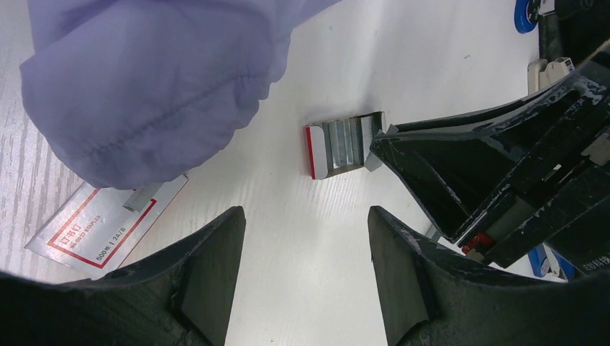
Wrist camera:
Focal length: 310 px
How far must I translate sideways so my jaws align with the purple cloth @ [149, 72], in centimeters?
left: 5.4 cm
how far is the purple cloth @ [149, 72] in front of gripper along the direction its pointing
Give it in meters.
0.016 m
